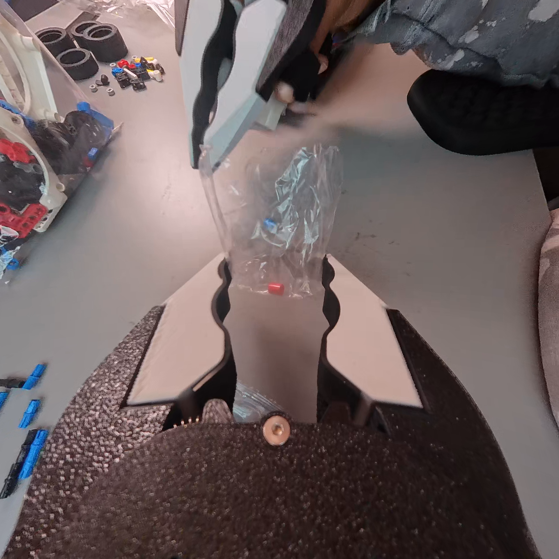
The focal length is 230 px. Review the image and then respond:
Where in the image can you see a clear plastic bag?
(284, 224)

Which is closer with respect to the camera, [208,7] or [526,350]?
[208,7]

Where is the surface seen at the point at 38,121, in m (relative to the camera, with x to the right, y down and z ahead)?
(-0.197, -0.129, 0.192)

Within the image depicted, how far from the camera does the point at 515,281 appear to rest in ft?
0.599

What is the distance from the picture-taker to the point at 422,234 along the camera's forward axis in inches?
7.90

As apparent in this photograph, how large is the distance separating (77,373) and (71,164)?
0.178 metres

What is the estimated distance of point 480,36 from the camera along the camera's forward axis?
19.6 cm

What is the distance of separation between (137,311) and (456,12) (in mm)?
334

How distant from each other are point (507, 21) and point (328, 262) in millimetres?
259

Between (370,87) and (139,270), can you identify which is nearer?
(139,270)

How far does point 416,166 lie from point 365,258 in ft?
0.390

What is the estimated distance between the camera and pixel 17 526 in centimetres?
9.9

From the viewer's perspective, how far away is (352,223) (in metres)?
0.207

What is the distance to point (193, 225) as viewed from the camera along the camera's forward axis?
208mm

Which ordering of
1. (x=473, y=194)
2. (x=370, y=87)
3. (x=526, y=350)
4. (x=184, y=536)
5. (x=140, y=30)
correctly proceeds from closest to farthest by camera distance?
(x=184, y=536)
(x=526, y=350)
(x=473, y=194)
(x=370, y=87)
(x=140, y=30)

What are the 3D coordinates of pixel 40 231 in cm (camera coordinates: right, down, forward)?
(-20.1, -4.1, 19.7)

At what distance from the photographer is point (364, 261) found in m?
0.192

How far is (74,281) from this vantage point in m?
0.188
